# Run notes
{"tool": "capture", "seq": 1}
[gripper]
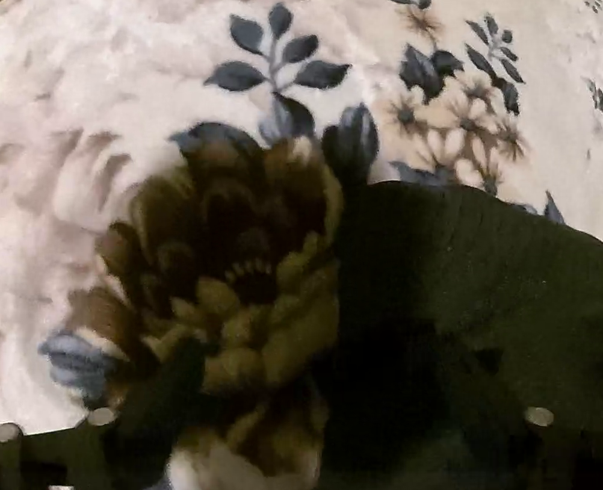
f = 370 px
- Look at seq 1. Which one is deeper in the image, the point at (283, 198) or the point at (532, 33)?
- the point at (532, 33)
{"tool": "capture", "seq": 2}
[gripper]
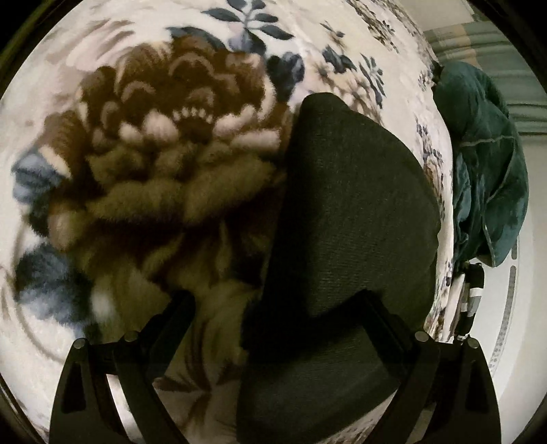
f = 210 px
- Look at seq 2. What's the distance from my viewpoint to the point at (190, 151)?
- approx. 8.9cm
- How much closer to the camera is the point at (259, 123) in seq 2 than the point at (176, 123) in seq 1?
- 4.6cm
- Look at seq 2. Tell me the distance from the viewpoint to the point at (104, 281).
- approx. 7.2cm
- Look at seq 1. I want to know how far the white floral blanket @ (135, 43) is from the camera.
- approx. 15.2cm
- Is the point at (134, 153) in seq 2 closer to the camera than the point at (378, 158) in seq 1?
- yes
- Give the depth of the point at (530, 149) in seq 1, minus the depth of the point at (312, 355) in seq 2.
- 11.3cm
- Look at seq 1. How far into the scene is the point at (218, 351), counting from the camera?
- approx. 15.4cm
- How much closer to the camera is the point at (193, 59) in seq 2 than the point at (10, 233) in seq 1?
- 4.7cm
